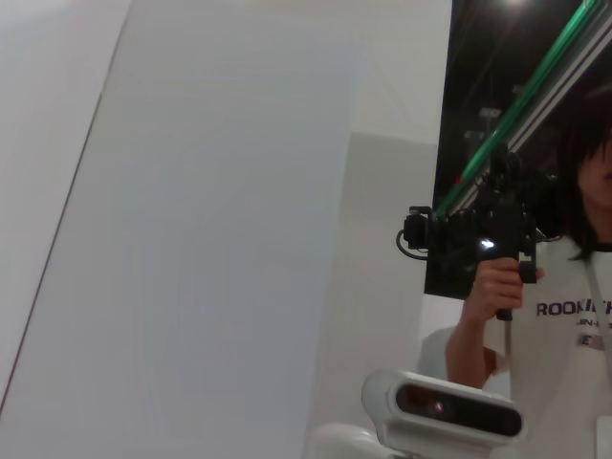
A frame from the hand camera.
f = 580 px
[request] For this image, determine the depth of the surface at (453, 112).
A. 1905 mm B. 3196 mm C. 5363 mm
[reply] C.
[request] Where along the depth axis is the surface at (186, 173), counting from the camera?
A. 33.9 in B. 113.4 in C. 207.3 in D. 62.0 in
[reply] A.
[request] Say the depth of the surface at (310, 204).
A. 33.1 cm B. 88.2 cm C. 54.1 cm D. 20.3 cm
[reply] B.
